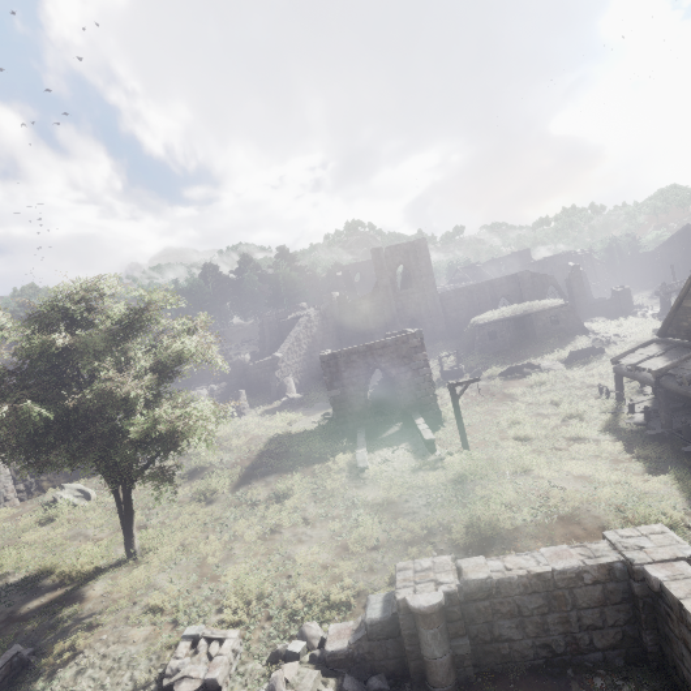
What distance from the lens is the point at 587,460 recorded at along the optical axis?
54.2ft

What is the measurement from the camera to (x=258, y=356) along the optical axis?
52.6 meters

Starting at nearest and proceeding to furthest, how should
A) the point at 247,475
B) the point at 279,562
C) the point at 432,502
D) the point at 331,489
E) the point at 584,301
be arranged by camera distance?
the point at 279,562
the point at 432,502
the point at 331,489
the point at 247,475
the point at 584,301

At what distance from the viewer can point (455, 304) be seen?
4379 cm

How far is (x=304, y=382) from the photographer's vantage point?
128 ft

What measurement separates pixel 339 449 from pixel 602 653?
13.9m

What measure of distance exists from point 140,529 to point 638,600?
17381mm

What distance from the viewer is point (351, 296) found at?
54214 millimetres

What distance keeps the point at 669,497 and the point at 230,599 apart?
13716 millimetres

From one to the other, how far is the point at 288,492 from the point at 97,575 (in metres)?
6.89

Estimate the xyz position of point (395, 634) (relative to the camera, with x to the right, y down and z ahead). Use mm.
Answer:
(1074, 6084, 8786)

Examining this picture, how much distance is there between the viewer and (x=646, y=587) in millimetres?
7755

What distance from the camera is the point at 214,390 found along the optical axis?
123ft

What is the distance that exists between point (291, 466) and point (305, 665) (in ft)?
36.0

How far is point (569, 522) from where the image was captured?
40.3 feet

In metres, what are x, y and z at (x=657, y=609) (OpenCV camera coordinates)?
(5.94, 5.03, 7.63)

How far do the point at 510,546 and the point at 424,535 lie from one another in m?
2.69

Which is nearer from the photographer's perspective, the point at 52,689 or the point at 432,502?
the point at 52,689

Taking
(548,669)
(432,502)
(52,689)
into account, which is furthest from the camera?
(432,502)

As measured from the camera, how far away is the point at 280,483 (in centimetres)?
1786

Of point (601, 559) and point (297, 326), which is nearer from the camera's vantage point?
point (601, 559)

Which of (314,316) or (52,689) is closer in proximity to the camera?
(52,689)

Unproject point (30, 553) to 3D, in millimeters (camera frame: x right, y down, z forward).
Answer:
(-11930, 7922, 16716)
